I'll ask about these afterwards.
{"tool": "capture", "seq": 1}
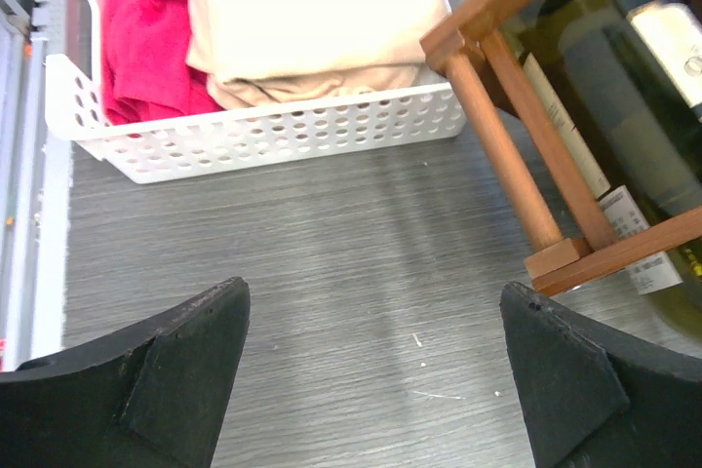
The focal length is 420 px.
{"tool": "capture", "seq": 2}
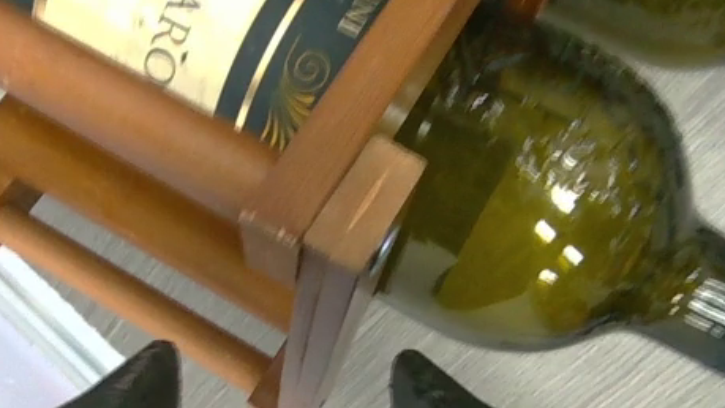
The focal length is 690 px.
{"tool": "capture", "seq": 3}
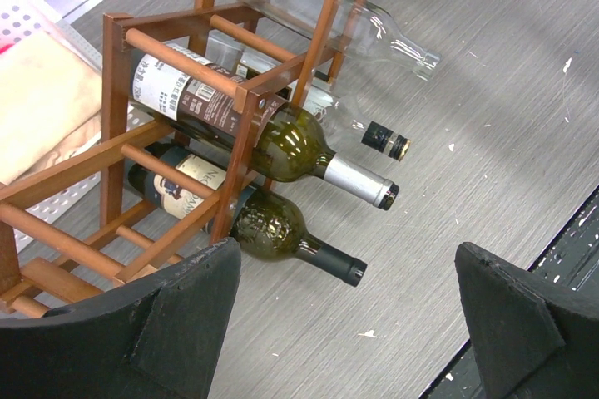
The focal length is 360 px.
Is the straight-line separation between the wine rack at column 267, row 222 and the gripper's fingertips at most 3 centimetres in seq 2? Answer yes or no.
No.
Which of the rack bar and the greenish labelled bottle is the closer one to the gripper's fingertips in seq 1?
The rack bar.
